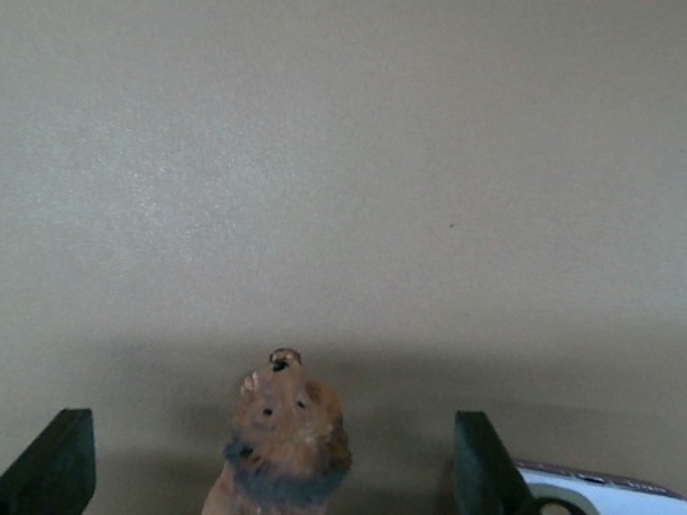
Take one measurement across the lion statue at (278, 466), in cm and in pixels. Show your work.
Real span ≈ 3.2 cm
Endpoints: (225, 450), (339, 485)
Apparent span = √((339 - 225)² + (485 - 450)²) = 119 px
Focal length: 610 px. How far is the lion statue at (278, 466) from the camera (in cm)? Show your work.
Distance from the camera = focal length · real span / apparent span = 610 · 3.2 / 119 = 16.4 cm
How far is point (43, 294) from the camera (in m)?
0.213
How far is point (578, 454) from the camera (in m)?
0.220
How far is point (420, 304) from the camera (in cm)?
22.2
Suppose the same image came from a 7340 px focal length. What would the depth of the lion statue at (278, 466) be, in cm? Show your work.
Distance from the camera = focal length · real span / apparent span = 7340 · 3.2 / 119 = 197.4 cm
